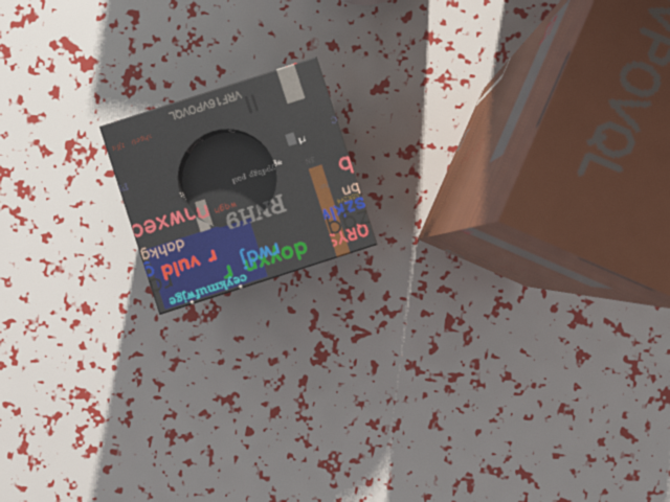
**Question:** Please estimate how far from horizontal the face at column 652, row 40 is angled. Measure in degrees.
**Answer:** 0

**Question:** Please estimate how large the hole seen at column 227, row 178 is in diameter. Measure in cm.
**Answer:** 3

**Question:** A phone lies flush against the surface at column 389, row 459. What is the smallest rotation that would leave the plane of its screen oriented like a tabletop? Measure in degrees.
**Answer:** 0

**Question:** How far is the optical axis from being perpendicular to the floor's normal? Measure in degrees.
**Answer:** 90

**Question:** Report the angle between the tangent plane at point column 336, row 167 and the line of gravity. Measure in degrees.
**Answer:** 90

